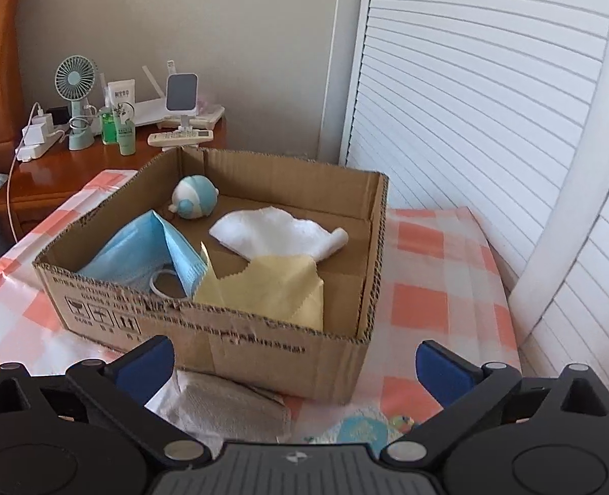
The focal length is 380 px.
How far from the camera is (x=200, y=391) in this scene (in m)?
0.21

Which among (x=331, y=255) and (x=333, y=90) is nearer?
(x=331, y=255)

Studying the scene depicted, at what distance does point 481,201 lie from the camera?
468 millimetres

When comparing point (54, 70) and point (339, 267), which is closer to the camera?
point (339, 267)

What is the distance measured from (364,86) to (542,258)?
2.190ft

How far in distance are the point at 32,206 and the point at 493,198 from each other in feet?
2.42

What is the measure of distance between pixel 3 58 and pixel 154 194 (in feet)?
2.02

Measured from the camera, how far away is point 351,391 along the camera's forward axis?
233 mm

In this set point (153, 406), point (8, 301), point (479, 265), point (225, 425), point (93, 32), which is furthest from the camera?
point (93, 32)

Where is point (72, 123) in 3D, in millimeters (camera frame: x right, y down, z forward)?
(-502, -271, 680)

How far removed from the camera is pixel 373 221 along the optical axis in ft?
1.24

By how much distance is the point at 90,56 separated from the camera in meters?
0.75

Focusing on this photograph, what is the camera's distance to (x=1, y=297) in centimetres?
28.9

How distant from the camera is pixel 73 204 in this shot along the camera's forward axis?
43.1 cm

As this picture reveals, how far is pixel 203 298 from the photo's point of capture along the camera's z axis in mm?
264

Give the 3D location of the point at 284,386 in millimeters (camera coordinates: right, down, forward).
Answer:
(-13, 93, 241)

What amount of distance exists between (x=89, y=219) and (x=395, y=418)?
0.948ft
